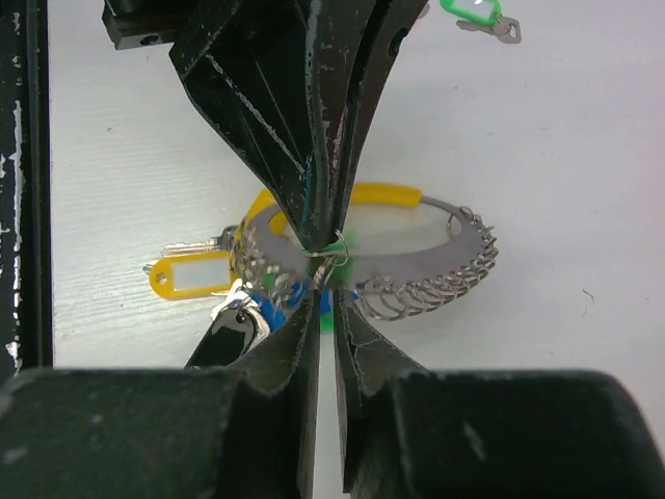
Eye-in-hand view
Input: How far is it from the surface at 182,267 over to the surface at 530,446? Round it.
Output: 21 cm.
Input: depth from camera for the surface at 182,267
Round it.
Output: 22 cm.
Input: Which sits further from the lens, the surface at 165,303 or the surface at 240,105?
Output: The surface at 165,303.
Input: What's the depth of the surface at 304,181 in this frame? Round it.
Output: 14 cm.
